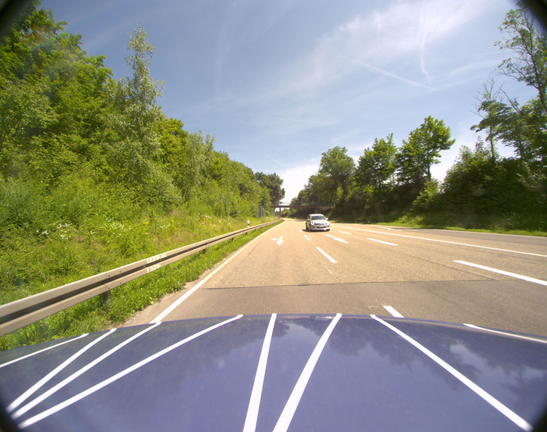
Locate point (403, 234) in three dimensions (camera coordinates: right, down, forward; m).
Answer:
(9.52, 1.21, 14.19)

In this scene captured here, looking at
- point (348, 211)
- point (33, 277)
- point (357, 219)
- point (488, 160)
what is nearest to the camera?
point (33, 277)

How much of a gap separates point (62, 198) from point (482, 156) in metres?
35.4

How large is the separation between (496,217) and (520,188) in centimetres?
266

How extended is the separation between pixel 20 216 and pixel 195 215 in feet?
39.6

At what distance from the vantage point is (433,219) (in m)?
22.5

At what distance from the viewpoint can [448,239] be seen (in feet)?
36.3

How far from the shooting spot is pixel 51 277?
477 centimetres

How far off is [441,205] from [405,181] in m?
8.51

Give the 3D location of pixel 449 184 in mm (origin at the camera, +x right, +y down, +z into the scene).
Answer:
(19395, -3717, 21268)

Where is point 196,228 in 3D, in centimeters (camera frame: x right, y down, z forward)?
(-571, 76, 1404)

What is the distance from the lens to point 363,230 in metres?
18.4

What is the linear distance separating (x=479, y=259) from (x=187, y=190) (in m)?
21.5

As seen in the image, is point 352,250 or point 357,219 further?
point 357,219

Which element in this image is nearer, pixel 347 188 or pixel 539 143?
pixel 539 143

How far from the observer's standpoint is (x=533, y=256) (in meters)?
6.58

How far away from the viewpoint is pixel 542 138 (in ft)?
50.5

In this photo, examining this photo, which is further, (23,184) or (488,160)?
(488,160)

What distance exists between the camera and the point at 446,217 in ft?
69.7

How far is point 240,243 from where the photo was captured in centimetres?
1144

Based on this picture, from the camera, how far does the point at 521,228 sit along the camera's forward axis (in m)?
14.1

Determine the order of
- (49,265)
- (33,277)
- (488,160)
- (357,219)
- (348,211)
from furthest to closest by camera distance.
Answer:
(348,211)
(357,219)
(488,160)
(49,265)
(33,277)

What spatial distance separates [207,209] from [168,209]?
194 inches
